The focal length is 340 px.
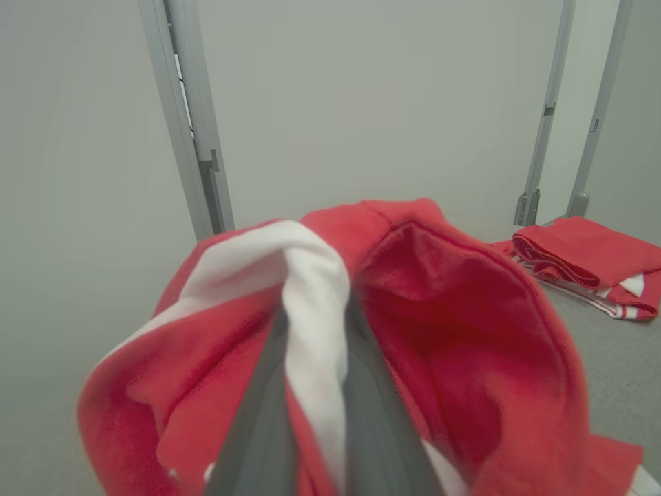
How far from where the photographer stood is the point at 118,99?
0.446 m

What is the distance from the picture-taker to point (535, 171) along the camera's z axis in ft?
3.441

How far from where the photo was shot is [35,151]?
0.412 metres

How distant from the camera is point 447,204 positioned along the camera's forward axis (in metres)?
0.898

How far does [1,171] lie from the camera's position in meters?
0.398

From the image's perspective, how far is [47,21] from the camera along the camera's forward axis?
38.1 cm

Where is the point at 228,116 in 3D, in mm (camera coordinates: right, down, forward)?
(-162, -209, 540)

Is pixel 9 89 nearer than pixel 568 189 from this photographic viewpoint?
Yes

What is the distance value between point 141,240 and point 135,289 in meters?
0.084

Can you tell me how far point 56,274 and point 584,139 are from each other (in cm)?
125.6

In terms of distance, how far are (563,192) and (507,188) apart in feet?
0.611

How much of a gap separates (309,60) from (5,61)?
40.9 cm

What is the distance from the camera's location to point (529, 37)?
839mm

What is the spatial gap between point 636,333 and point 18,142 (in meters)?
0.708

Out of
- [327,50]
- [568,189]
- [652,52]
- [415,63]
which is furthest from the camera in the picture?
[568,189]

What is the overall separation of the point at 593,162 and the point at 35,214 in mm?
1260

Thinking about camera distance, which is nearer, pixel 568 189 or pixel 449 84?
pixel 449 84

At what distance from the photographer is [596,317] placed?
0.331m

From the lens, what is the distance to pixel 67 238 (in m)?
0.460

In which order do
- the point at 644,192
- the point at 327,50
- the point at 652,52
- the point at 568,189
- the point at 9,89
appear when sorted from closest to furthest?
1. the point at 9,89
2. the point at 327,50
3. the point at 652,52
4. the point at 644,192
5. the point at 568,189

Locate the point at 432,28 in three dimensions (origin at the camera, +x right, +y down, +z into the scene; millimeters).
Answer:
(203, -437, 684)

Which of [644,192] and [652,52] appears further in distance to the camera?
[644,192]

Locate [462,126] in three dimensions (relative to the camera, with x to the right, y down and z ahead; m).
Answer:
(0.316, -0.291, 0.824)
